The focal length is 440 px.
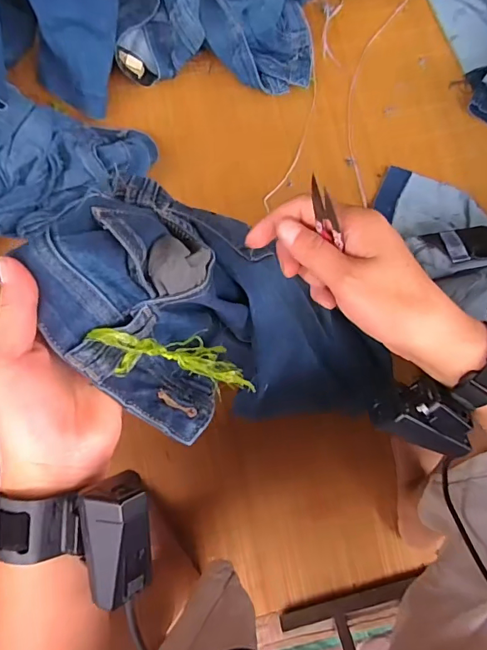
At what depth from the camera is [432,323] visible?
245mm

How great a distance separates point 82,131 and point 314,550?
901 mm

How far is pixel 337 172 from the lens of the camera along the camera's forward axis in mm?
918

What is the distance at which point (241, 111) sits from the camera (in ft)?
3.071

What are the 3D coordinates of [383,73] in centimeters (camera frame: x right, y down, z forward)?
(29.9, -52.2, 93.2)

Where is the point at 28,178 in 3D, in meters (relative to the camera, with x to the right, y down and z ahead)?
(-0.397, -0.271, 0.887)

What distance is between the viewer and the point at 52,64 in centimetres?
97.8

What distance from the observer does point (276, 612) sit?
2.465 ft

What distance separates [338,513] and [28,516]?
657mm

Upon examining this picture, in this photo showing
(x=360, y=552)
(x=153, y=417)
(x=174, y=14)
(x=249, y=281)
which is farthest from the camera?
(x=174, y=14)

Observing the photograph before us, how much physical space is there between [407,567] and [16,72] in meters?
1.277

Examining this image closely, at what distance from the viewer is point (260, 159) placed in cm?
92.1

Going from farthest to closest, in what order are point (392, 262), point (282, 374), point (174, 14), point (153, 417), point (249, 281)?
point (174, 14) > point (282, 374) > point (249, 281) > point (153, 417) > point (392, 262)

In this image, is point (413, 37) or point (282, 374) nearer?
point (282, 374)

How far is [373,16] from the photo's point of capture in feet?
3.210

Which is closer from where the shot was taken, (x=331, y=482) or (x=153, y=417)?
(x=153, y=417)

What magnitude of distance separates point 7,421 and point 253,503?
632 mm

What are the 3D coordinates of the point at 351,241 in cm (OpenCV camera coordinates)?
(6.7, -4.9, 26.5)

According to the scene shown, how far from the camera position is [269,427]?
808 mm

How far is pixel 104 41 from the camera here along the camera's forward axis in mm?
886

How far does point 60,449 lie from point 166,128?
2.766 feet

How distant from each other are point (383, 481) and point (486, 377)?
58.2 centimetres
